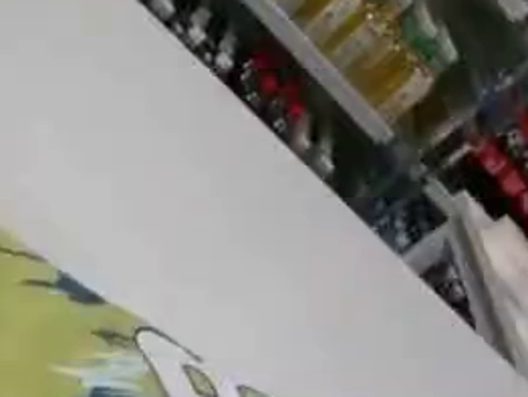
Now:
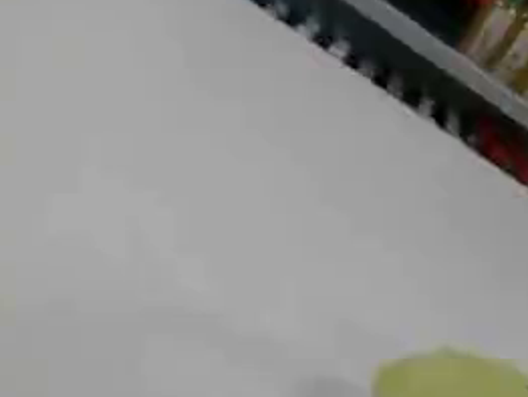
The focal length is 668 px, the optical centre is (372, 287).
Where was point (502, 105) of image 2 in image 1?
[284, 38]
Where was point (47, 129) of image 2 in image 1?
out of view
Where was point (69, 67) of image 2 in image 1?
out of view
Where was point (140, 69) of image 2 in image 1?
out of view
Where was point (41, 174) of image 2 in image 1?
out of view
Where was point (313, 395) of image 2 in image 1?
out of view
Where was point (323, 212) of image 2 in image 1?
out of view
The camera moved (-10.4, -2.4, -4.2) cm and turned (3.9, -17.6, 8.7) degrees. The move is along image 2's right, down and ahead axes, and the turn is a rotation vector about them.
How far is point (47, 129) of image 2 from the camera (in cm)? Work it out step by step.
Match in image 1: out of view, so can't triangulate
Depth by eye ≈ 28.8 cm
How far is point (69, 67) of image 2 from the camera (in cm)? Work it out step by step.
Match in image 1: out of view, so can't triangulate
Depth by eye ≈ 33.4 cm
